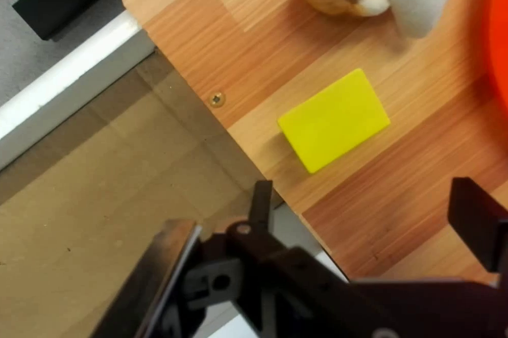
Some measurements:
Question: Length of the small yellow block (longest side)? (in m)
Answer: 0.039

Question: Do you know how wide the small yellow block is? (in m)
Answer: 0.026

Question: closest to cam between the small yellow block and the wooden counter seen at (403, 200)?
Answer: small yellow block

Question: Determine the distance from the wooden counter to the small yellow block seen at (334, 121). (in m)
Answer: 0.073

